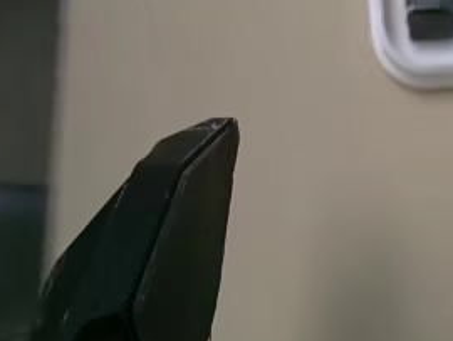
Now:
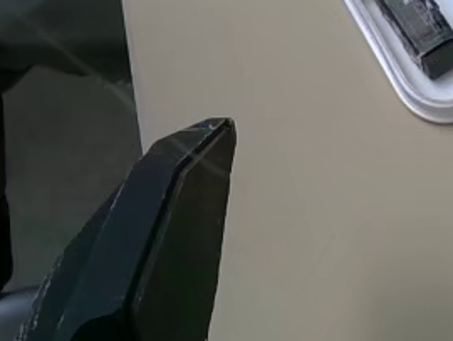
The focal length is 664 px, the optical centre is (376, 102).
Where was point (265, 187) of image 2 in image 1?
hidden
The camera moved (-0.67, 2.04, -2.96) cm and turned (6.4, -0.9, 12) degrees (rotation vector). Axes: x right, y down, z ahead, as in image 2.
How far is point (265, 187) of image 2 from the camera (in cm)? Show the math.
Same point in image 1: hidden, so can't triangulate
Estimated depth ≈ 22.8 cm
